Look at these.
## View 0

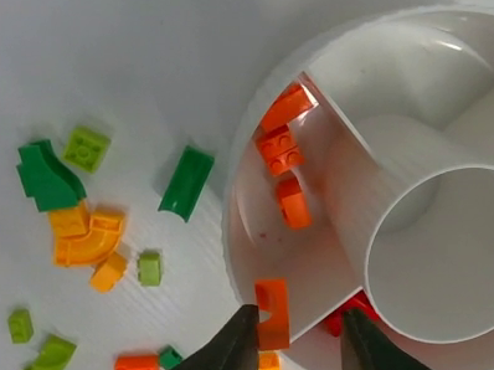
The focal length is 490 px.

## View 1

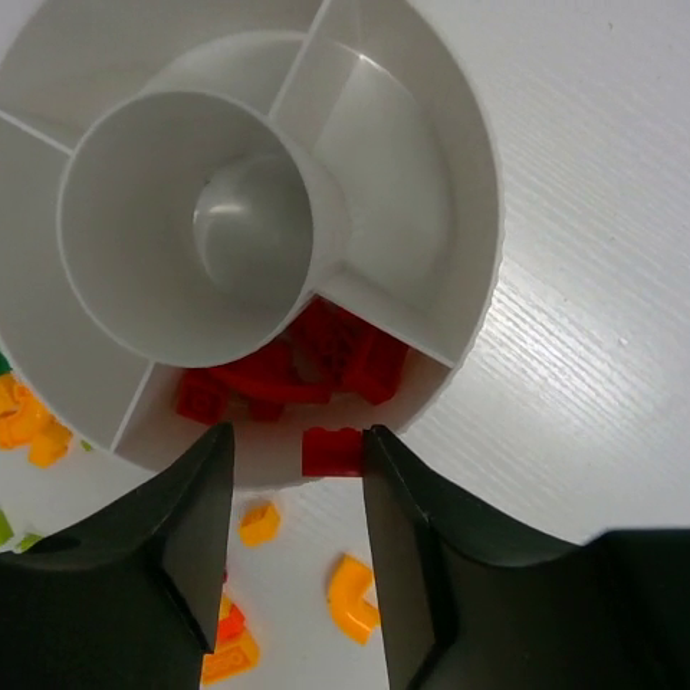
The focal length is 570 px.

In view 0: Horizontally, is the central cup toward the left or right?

right

